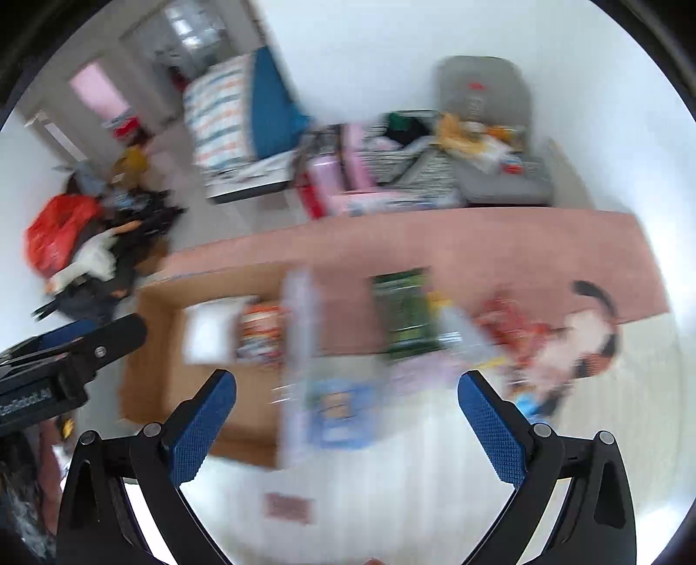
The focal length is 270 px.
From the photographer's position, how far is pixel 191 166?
6.684ft

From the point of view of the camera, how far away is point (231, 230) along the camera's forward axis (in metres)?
1.512

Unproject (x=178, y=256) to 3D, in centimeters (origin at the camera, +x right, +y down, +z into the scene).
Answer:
(-39.0, -9.3, 53.1)

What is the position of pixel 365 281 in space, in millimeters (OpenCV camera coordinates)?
(29, -22, 405)

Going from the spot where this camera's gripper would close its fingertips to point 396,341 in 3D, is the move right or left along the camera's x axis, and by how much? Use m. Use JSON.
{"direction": "right", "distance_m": 0.063}

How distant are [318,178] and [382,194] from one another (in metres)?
0.249

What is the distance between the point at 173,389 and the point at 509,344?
1.833ft

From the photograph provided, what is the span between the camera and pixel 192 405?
0.077m

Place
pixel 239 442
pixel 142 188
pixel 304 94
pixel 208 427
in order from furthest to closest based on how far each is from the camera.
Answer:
pixel 142 188, pixel 304 94, pixel 239 442, pixel 208 427

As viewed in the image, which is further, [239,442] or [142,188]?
[142,188]

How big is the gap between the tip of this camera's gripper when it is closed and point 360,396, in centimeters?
20.8

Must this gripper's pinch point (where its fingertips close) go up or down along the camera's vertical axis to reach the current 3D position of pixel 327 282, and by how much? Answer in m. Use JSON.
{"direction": "up", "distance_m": 0.058}

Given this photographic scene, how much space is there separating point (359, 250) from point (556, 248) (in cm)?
35.1

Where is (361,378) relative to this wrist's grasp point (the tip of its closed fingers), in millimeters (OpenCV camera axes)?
(20, 75, 223)

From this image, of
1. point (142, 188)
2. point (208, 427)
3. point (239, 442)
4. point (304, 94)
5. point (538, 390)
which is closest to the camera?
point (208, 427)

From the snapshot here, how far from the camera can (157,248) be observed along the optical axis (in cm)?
149.0

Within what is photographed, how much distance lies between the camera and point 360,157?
85.4 centimetres

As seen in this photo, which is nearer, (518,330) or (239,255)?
(518,330)

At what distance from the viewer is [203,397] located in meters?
0.083

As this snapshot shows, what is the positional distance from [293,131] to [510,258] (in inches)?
35.27

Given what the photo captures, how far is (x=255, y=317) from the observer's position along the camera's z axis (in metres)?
0.388

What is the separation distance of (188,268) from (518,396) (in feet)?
2.125

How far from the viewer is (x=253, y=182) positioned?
988mm

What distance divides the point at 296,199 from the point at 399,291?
3.103ft

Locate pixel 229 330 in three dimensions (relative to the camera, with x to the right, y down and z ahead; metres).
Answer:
(-0.173, 0.051, 0.369)

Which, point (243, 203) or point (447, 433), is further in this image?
point (243, 203)

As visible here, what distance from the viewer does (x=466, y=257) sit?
384 millimetres
